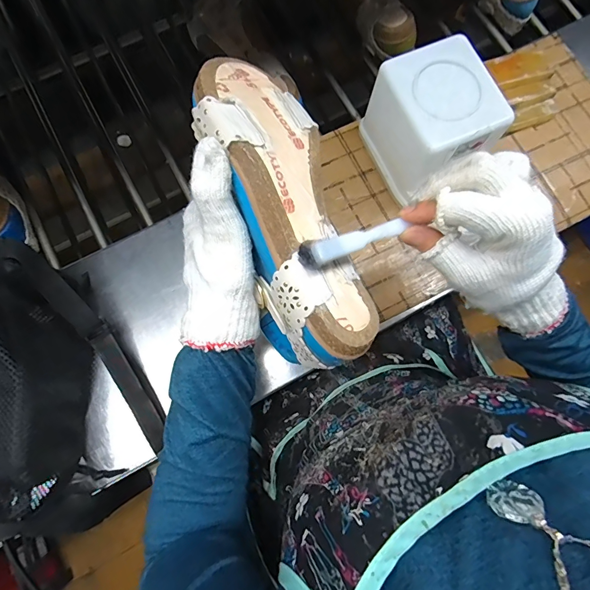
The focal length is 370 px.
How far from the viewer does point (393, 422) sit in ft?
0.741

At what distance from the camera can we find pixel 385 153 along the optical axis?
43.3 cm

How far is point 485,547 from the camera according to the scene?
15.3cm

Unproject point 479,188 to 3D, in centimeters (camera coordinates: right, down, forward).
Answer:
(11.7, -6.7, 23.8)

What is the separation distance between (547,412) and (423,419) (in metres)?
0.064

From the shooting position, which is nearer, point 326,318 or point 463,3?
point 326,318

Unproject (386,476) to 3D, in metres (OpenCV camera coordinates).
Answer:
(0.045, 0.089, 0.185)

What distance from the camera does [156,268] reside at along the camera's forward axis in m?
0.429

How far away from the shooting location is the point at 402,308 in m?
0.418

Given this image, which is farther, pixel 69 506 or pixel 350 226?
pixel 350 226

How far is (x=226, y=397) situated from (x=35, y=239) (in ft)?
1.241

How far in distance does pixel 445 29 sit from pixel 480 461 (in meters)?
0.631

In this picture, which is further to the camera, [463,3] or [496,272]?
[463,3]

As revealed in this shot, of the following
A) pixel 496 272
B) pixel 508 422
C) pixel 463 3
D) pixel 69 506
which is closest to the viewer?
pixel 508 422

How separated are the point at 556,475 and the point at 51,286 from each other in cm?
39.8

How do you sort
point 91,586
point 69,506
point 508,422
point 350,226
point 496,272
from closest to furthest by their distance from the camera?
point 508,422 → point 496,272 → point 69,506 → point 350,226 → point 91,586

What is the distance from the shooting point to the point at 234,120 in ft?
0.753

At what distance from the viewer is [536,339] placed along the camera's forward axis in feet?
0.946

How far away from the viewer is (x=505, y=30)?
1.892 feet

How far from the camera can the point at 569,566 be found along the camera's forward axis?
0.136m

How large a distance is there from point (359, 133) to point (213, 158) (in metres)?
0.296

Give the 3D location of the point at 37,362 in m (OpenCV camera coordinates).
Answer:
(-0.245, 0.064, 0.357)

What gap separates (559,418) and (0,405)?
1.329 feet
